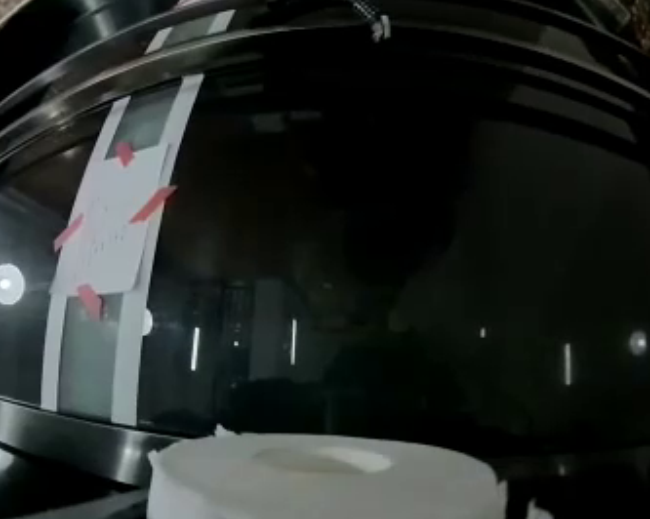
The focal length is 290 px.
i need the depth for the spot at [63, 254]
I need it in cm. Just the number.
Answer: 49.4
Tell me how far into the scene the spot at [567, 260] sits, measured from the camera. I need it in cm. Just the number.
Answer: 39.0
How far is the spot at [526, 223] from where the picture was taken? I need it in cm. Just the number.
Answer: 41.9
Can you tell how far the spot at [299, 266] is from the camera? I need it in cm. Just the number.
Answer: 42.2
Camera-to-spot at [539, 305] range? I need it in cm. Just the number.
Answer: 36.7
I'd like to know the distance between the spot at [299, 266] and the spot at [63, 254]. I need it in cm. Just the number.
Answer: 49.3
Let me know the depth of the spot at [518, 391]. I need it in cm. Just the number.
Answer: 32.1
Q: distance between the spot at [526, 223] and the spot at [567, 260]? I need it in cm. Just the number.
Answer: 8.5
